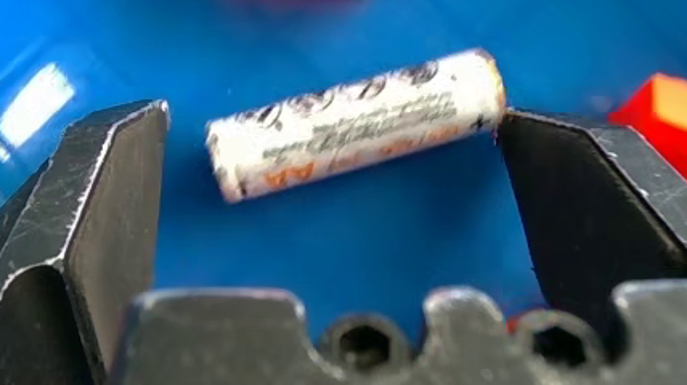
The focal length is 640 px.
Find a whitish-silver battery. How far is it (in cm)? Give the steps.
Location: (353, 125)
Edge pixels: (213, 164), (502, 85)
Apparent span = √((502 - 213)² + (164 - 85)²) = 300 px
Actual span ≈ 4.7 cm
Distance from the camera = focal length · actual span / apparent span = 640 · 4.7 / 300 = 10.0 cm
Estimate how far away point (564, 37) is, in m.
0.113
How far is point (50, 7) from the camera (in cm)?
11.8
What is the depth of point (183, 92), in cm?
11.5
